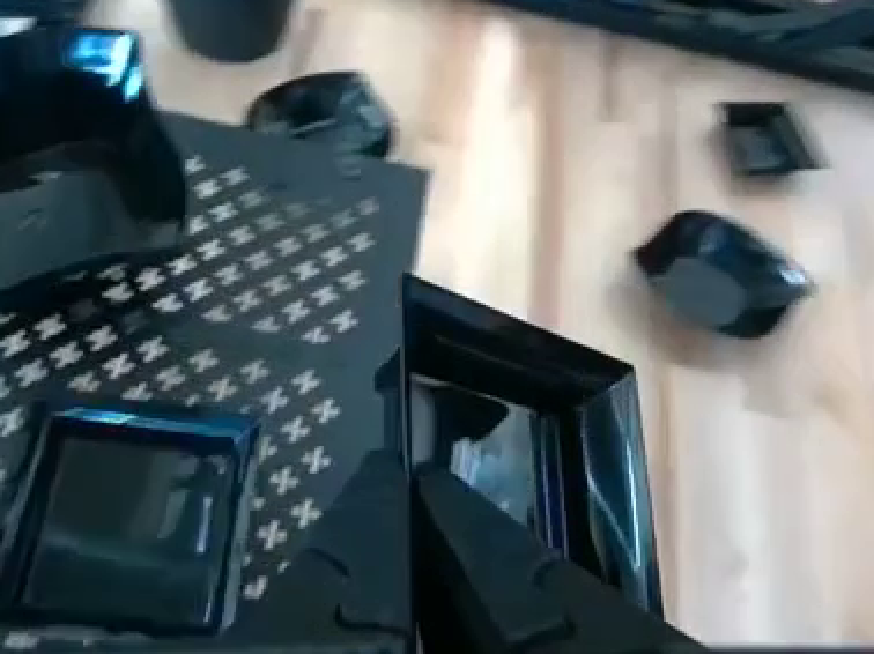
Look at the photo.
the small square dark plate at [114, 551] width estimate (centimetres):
6.2
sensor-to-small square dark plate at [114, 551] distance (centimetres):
19.1
